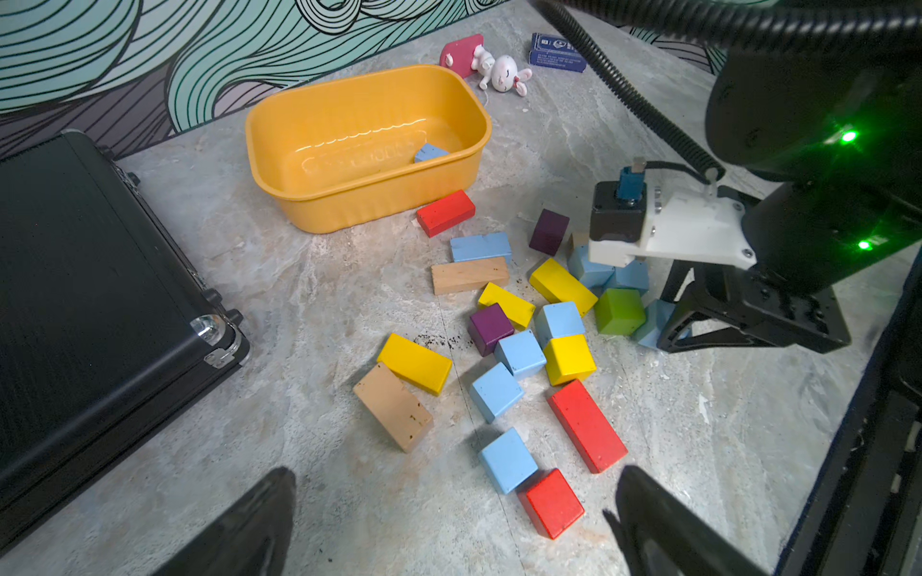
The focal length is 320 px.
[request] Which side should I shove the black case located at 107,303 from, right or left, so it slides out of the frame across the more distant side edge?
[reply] left
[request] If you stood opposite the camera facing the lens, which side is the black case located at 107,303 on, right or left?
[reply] right
